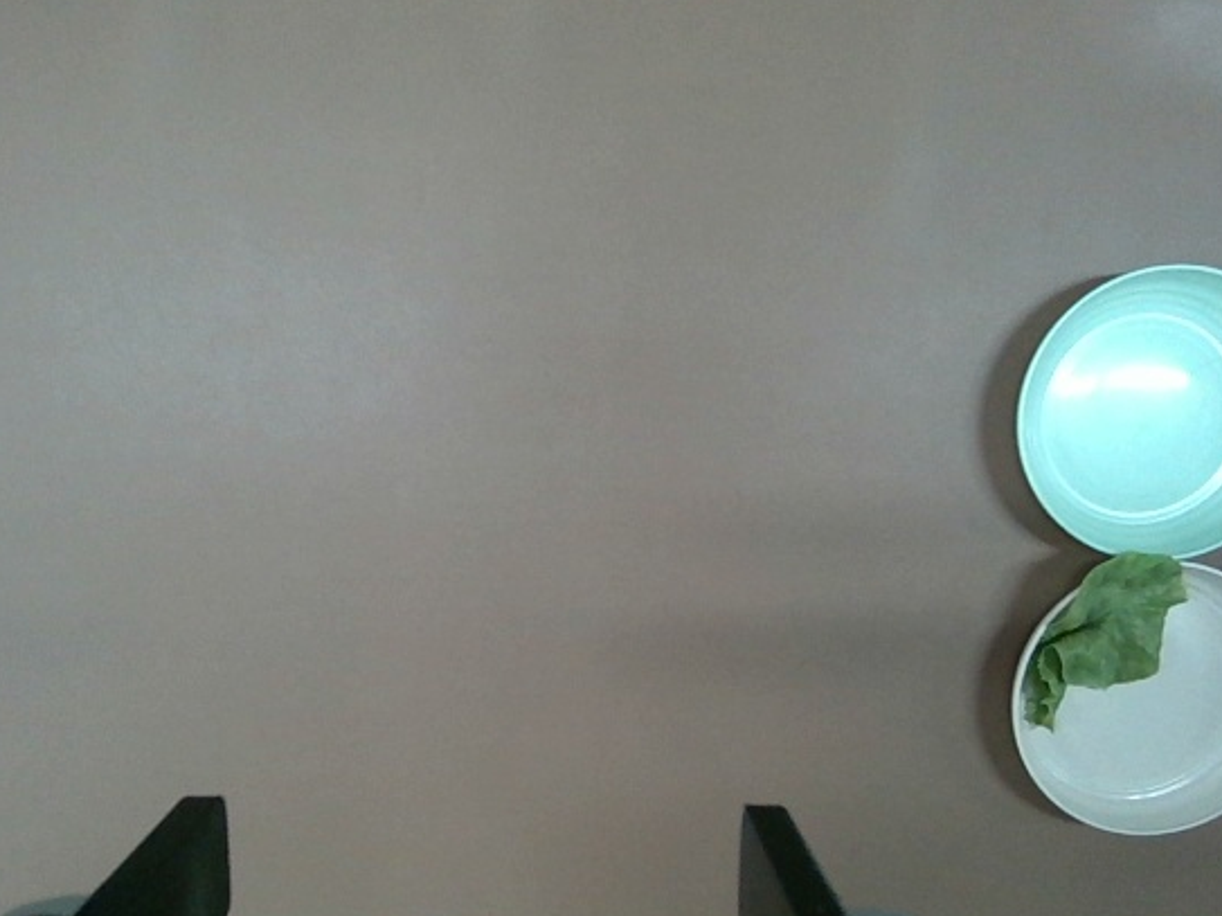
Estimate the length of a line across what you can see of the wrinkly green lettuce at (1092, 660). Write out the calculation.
Actual size ≈ 14.2 cm
Edges: (1043, 726), (1170, 559)
Size in the image = √((1170 − 1043)² + (726 − 559)²) = 210 px
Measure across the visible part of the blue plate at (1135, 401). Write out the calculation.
Actual size ≈ 18.5 cm
Edges: (1135, 273), (1135, 548)
Size in the image = 548 − 273 = 275 px
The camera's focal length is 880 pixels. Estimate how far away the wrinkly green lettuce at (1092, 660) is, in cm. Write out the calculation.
Distance = focal length × actual size / size in the image = 880 × 14.2 / 210 = 59.5 cm
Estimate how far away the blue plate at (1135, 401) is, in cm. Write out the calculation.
Distance = focal length × actual size / size in the image = 880 × 18.5 / 275 = 59.2 cm
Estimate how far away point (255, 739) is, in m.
0.638
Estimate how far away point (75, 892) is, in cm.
65.3
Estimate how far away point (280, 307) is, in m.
0.602
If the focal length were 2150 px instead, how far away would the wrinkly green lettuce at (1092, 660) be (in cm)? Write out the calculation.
Distance = focal length × actual size / size in the image = 2150 × 14.2 / 210 = 145.4 cm
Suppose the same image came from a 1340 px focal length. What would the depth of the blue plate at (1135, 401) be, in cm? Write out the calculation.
Distance = focal length × actual size / size in the image = 1340 × 18.5 / 275 = 90.1 cm
